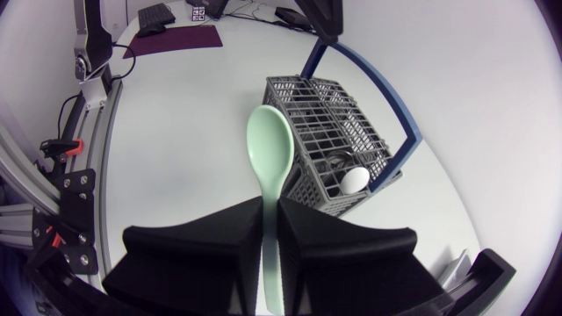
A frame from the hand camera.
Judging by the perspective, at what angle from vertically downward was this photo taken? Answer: 39 deg
